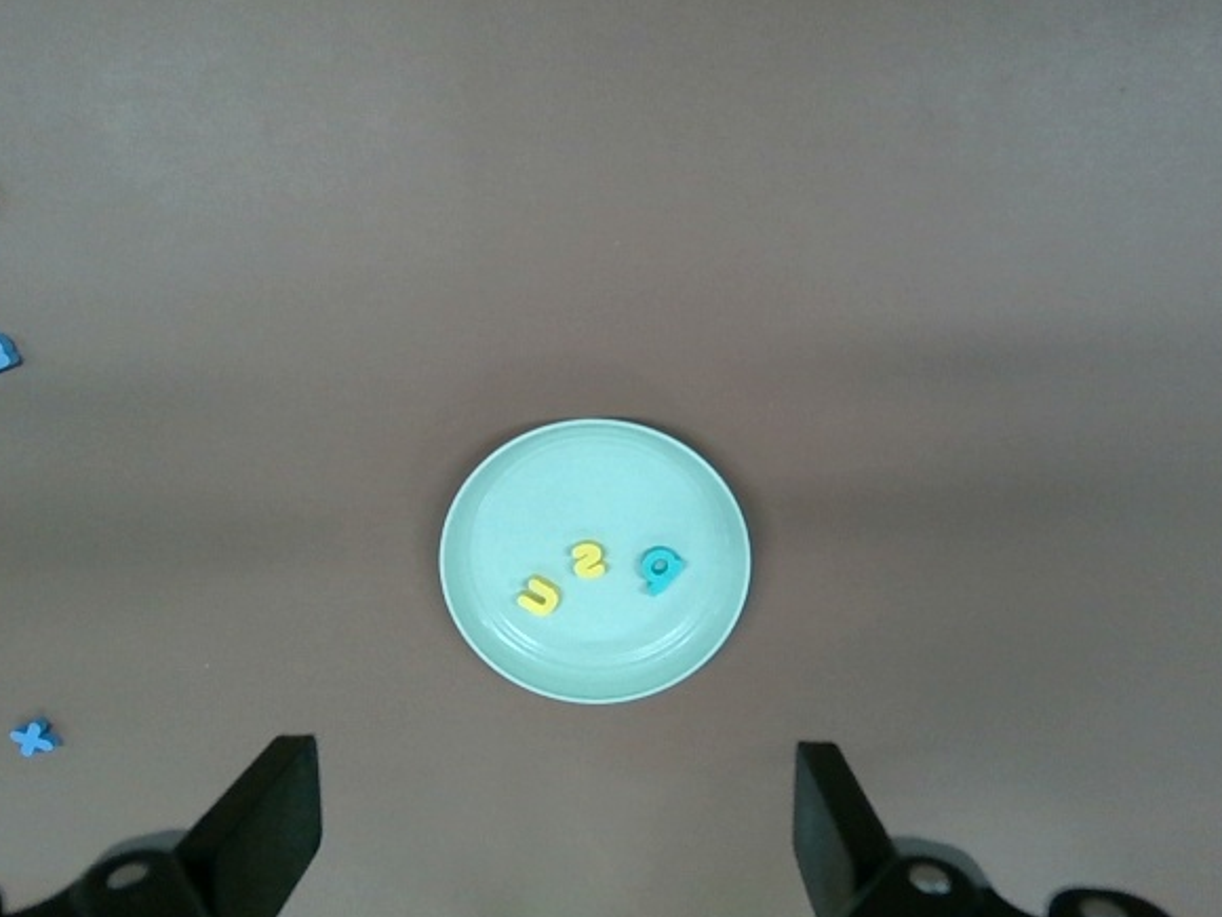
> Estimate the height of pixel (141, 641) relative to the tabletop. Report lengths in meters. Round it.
0.00m.
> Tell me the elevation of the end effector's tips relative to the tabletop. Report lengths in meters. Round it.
0.36m.
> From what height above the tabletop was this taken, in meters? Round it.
0.50m.
